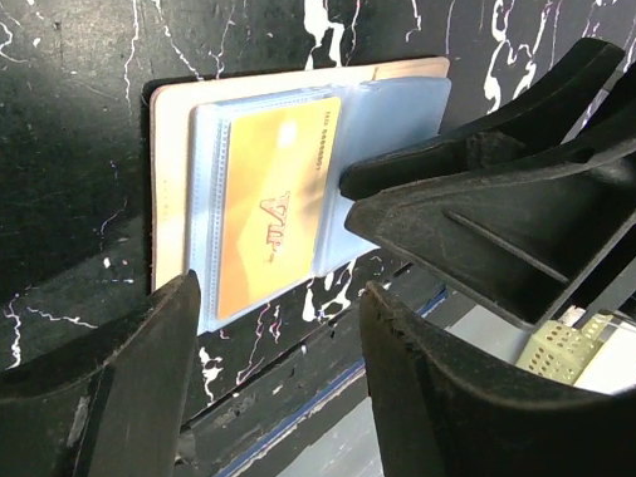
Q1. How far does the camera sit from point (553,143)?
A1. Roughly 0.209 m from the viewpoint.

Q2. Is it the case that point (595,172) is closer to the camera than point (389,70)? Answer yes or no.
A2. Yes.

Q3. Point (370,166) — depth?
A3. About 0.211 m from the camera.

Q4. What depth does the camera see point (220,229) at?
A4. Estimated at 0.173 m.

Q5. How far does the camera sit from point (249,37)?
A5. Roughly 0.155 m.

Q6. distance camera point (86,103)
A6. Around 0.128 m.

